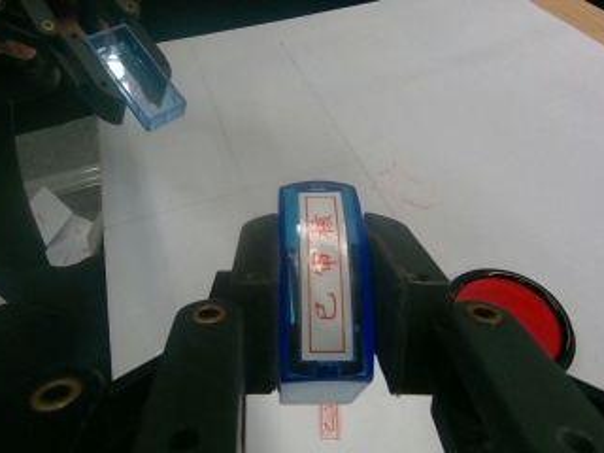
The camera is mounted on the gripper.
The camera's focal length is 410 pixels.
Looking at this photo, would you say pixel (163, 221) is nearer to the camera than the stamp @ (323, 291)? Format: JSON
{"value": false}

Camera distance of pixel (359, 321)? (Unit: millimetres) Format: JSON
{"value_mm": 83}

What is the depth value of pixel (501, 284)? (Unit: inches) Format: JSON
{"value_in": 9.6}

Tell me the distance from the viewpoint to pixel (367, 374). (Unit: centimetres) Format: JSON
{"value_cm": 8.0}

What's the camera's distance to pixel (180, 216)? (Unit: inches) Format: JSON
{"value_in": 11.7}

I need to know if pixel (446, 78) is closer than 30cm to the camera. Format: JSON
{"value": false}

